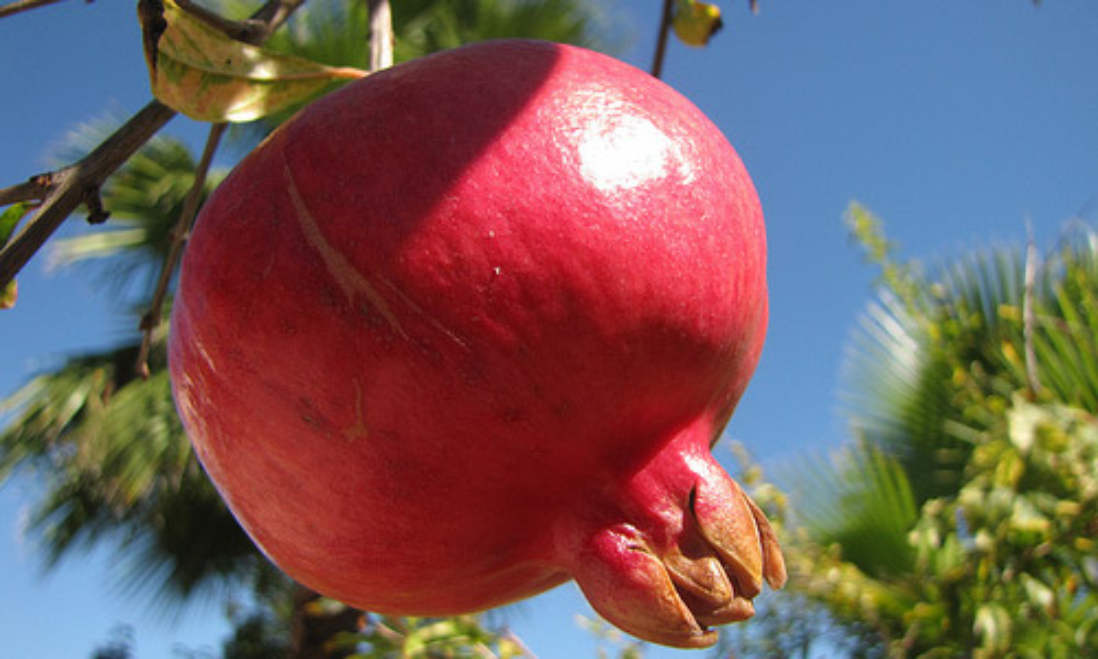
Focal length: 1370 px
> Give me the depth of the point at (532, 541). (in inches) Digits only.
8.7
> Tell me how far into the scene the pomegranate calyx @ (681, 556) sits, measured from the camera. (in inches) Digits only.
8.4
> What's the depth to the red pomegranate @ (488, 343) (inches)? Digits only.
7.7
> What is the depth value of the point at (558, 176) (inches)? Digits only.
7.9
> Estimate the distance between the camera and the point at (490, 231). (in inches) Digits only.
7.7
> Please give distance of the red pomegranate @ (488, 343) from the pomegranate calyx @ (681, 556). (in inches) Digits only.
1.9
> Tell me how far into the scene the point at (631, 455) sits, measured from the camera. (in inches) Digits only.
8.5
